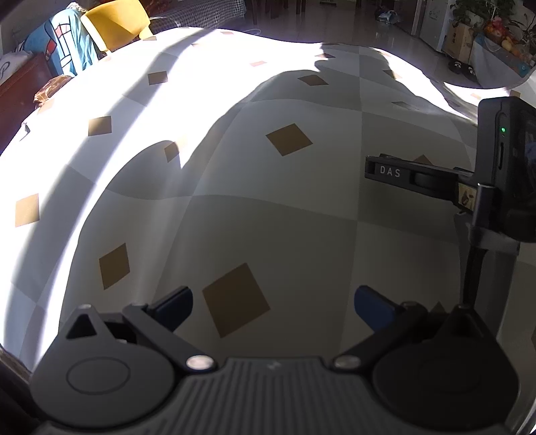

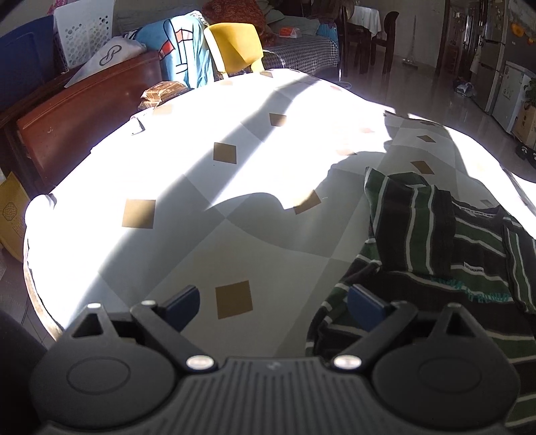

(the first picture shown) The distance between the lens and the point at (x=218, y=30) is 61 cm.
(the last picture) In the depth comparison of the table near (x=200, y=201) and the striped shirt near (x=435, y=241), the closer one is the striped shirt.
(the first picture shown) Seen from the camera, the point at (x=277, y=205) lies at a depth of 23 cm.
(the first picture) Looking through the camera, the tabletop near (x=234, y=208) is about 23 cm away.
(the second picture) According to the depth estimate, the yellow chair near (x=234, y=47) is 63 cm from the camera.
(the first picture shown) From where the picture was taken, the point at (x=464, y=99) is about 49 cm away.
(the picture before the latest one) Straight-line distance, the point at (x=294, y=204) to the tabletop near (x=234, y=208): 6 cm.
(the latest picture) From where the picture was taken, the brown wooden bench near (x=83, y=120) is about 41 cm away.
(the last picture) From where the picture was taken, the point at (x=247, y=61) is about 70 cm away.
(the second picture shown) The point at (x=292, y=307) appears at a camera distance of 27 cm.
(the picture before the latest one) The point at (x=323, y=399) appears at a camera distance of 5 cm.
